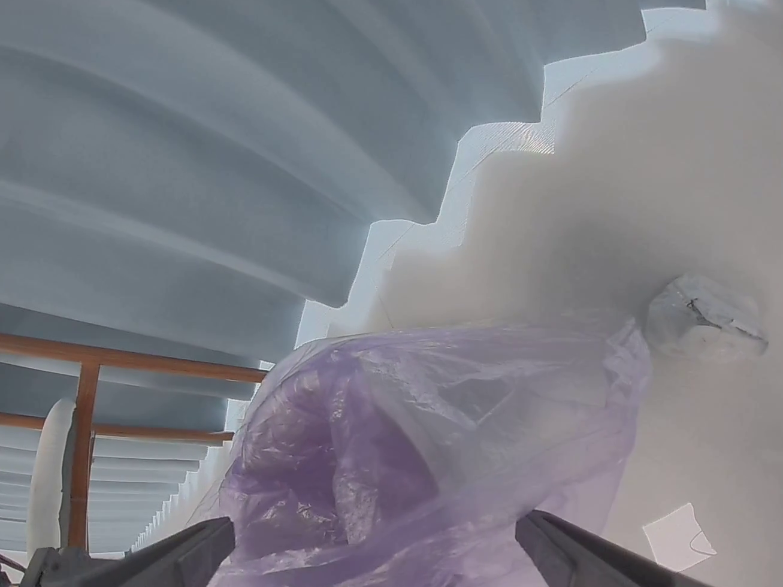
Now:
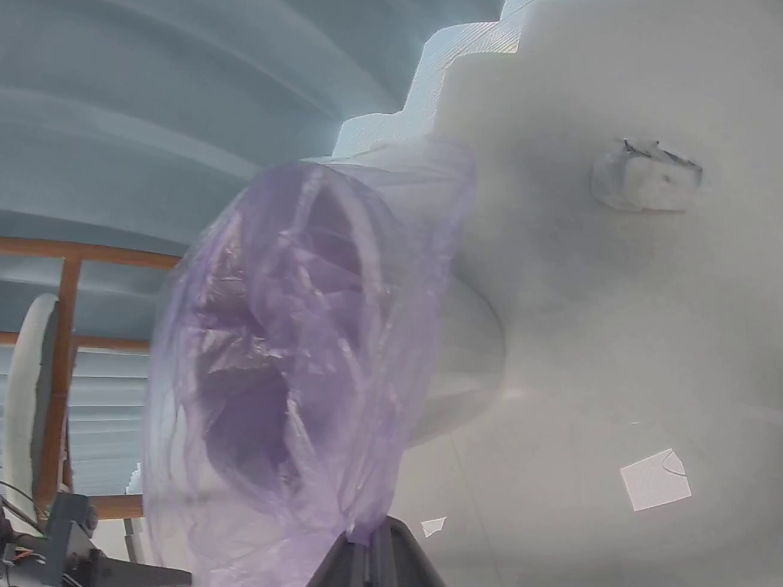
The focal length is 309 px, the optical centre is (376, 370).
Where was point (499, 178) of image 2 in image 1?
[544, 307]
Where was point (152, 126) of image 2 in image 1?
[172, 236]
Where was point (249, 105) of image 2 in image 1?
[275, 212]
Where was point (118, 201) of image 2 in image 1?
[138, 305]
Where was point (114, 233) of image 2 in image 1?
[134, 338]
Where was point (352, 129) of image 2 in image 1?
[380, 235]
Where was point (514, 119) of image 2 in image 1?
[558, 239]
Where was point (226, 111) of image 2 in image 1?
[250, 219]
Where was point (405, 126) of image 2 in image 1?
[436, 237]
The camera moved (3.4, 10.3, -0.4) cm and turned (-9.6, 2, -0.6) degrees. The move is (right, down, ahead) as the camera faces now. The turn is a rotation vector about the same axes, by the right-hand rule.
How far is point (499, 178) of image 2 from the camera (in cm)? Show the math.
Match in image 1: (544, 307)
Lens distortion: too large to triangulate
Estimated depth ≈ 31.4 cm
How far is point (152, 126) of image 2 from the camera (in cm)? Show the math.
Match in image 1: (172, 236)
Lens distortion: too large to triangulate
Estimated depth ≈ 28.7 cm
